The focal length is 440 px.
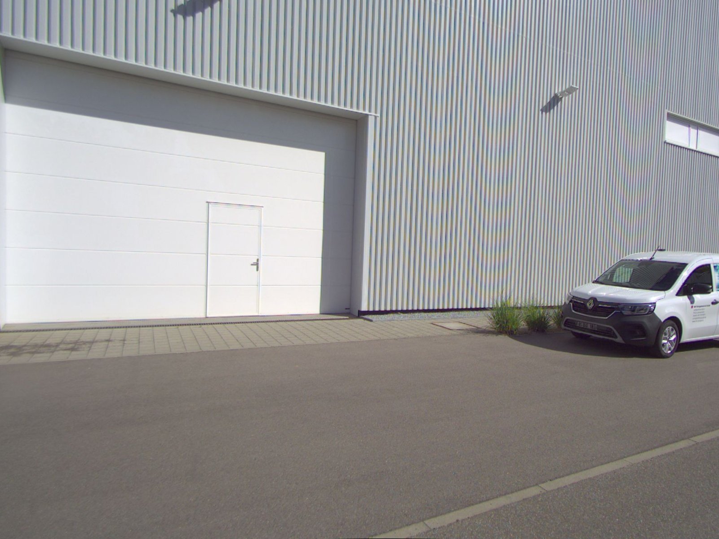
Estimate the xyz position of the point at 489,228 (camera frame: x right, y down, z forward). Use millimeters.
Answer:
(3447, -1044, 11554)

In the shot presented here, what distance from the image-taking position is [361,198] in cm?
994

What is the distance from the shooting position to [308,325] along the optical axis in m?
8.44

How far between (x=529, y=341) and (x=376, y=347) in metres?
2.86

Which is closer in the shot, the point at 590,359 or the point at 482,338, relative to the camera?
the point at 590,359

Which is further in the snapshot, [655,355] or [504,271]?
[504,271]

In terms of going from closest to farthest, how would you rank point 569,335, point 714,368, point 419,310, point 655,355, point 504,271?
point 714,368 → point 655,355 → point 569,335 → point 419,310 → point 504,271

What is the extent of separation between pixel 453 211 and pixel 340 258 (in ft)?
10.1

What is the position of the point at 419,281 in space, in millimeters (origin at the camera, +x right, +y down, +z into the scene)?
(1486, 282, 10715)

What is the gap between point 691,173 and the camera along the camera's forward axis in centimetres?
1566

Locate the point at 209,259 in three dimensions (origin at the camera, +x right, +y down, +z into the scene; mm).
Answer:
(-3024, -185, 9222)

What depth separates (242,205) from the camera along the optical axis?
31.0 feet

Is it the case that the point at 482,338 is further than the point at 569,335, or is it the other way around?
the point at 569,335

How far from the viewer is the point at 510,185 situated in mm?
11796

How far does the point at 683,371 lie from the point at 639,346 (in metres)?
1.74

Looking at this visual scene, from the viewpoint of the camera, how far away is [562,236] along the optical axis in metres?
12.8

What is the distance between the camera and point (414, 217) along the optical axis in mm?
10494

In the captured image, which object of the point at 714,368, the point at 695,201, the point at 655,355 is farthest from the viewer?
the point at 695,201

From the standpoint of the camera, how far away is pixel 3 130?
7778mm

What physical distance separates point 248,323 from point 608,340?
6924mm

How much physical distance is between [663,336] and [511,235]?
520 cm

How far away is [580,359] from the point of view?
6.68 metres

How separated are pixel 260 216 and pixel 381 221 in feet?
8.72
